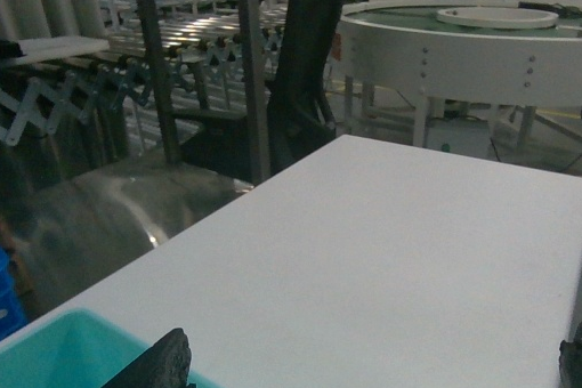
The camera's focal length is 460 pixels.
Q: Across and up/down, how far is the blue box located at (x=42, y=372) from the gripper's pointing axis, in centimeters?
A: left 21.9, then down 18.1
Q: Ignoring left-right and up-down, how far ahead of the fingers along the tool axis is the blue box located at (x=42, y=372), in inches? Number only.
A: 6.1
